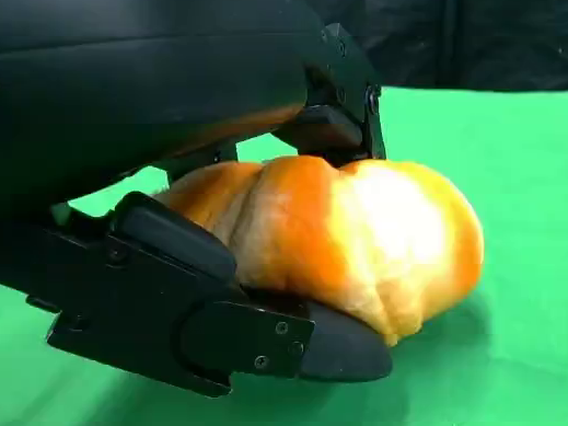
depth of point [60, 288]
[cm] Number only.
7.5
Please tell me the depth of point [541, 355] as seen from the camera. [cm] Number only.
13.2
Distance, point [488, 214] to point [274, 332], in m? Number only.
0.166
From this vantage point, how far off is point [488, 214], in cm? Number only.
21.2
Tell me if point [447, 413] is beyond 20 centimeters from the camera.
Nope.
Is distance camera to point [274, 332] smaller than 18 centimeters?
Yep.
